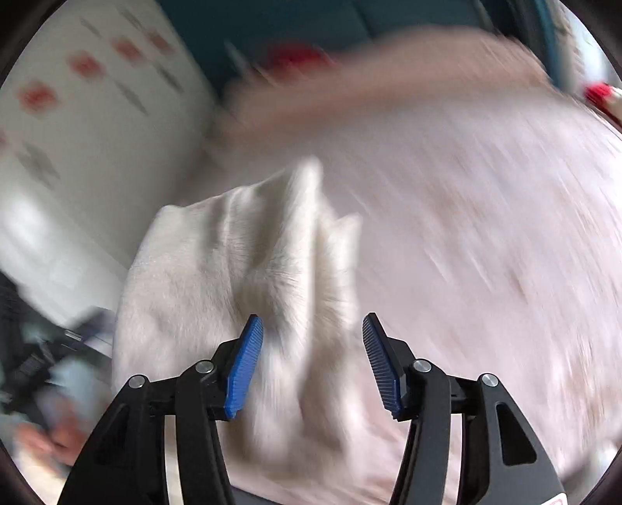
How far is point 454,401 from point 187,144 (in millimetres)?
1849

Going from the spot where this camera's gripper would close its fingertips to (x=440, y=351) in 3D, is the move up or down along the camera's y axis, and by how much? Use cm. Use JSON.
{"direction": "down", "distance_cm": 5.2}

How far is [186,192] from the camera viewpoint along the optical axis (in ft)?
4.555

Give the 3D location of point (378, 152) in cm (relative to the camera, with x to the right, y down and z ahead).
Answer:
(15.0, -25.1, 50.2)

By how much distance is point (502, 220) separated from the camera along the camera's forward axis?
267mm

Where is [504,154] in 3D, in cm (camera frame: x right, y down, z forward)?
(39.5, -22.3, 34.5)

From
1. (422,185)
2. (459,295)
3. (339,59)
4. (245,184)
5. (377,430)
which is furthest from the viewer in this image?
(339,59)

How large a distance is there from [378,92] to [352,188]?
0.587m

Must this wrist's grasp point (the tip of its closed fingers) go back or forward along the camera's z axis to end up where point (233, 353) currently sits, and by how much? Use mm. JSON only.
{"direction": "back", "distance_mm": 45}

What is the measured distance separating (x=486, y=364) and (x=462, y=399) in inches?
6.79

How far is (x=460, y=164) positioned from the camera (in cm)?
37.4

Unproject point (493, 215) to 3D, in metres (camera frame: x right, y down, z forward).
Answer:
(0.266, -0.068, 0.279)

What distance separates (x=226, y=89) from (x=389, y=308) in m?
2.218

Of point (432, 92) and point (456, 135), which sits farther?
point (432, 92)

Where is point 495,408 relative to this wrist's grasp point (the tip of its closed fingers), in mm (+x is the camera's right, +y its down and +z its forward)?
(56, 9, -81)

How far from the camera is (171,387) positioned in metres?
0.066

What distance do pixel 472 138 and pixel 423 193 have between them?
0.257m

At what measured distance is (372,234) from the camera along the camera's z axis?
1.126ft

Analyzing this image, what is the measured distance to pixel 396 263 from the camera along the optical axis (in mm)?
290

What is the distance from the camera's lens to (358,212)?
394 millimetres

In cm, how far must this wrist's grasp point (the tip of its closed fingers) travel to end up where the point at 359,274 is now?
18.3

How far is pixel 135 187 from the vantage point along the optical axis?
40.41 inches

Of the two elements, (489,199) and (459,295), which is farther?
(489,199)

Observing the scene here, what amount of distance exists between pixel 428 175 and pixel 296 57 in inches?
44.77

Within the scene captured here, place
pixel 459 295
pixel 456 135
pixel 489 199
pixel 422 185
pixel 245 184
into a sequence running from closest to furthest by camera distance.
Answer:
pixel 459 295 → pixel 489 199 → pixel 422 185 → pixel 456 135 → pixel 245 184

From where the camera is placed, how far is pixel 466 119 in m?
0.478

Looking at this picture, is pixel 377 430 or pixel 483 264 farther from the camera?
pixel 483 264
